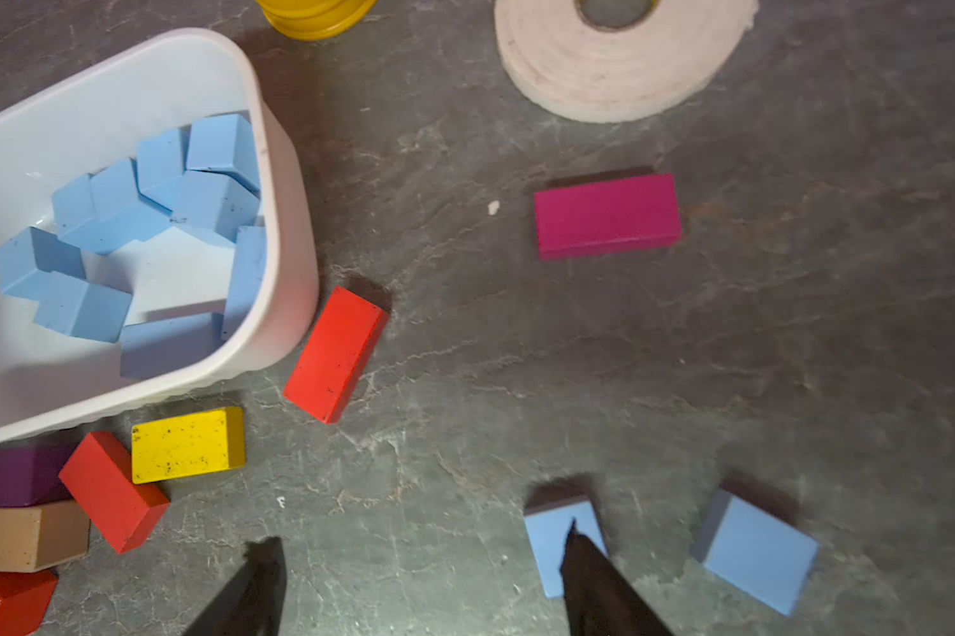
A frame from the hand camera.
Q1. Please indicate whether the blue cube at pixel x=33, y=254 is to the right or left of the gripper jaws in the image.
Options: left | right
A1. left

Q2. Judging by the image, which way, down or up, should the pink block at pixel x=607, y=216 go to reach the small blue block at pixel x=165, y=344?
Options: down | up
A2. down

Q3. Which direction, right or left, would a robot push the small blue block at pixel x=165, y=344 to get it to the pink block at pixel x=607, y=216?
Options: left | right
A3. right

